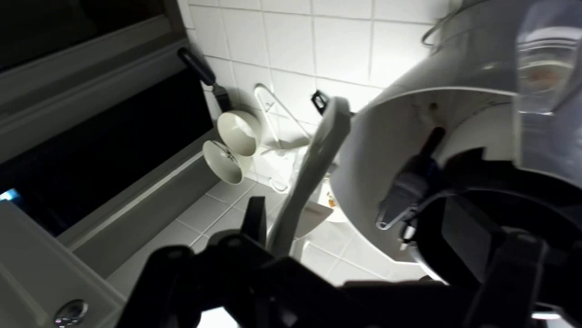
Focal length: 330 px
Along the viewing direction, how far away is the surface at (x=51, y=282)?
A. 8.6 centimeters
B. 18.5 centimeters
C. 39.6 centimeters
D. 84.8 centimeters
C
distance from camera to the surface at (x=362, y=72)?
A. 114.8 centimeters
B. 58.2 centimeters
B
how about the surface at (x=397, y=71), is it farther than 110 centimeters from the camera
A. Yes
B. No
B
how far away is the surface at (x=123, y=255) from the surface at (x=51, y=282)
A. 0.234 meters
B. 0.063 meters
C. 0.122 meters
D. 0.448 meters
D
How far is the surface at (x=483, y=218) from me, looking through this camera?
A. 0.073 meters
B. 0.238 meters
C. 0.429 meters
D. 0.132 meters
D
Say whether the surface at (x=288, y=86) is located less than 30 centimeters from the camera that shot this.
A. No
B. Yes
A
